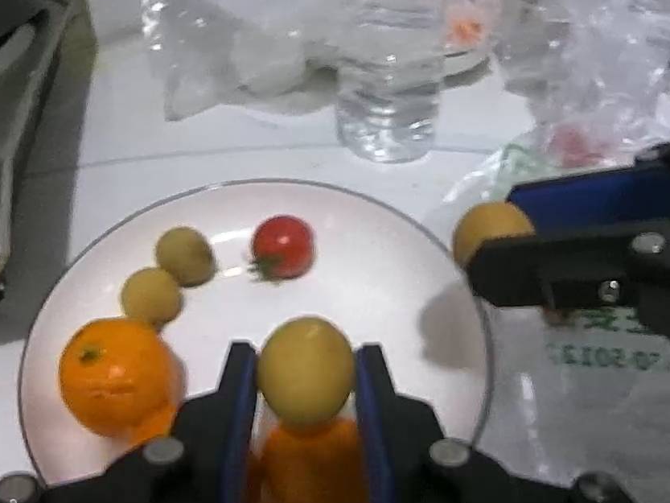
Ignore everything else; how wide is the red tomato, in inches? Just the number.
Answer: 1.1
Compare the depth of the white plate located at 383,278 and the small yellow fruit located at 481,223; which is closer to the camera?
Answer: small yellow fruit
How much distance separates the camera from the red tomato, in inches? Just the number.
Answer: 8.3
